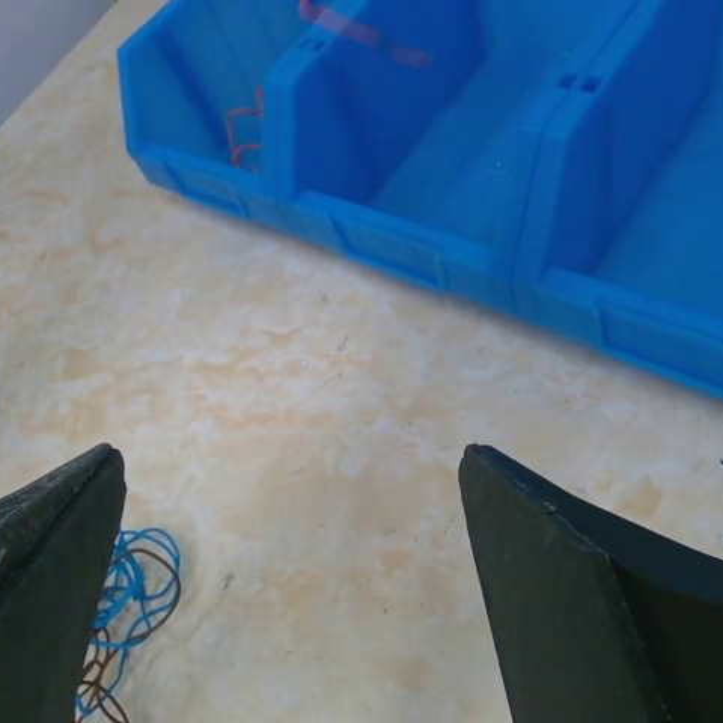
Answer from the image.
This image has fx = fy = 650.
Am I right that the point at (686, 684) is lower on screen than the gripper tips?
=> yes
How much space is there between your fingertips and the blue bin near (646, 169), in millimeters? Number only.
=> 302
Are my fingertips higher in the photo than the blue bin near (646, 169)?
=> no
